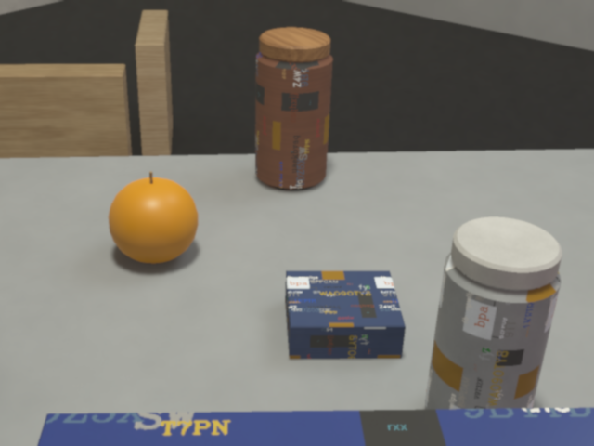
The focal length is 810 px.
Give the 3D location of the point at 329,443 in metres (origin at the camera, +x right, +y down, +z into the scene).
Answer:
(0.011, 0.075, 0.275)

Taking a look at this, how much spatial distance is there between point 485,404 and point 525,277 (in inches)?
3.49

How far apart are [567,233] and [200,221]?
0.339 meters

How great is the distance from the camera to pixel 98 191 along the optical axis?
0.787 meters

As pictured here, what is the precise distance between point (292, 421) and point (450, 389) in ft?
0.739

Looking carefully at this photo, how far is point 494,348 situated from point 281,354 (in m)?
0.171

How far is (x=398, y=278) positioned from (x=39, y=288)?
11.41 inches

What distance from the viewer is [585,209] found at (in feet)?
2.587

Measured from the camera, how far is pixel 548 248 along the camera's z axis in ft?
1.495

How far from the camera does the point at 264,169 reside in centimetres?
79.7

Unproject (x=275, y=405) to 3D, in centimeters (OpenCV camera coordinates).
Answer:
(-1.4, 12.0, 52.8)

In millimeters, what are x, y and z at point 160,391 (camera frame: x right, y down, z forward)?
(-91, 112, 536)

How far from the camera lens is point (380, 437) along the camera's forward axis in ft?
0.914

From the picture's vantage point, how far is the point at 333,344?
565 mm

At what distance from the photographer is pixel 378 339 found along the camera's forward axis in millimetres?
565

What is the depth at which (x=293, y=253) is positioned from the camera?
698mm

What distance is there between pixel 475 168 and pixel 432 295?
0.847 ft

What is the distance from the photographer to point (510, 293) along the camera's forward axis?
1.456ft
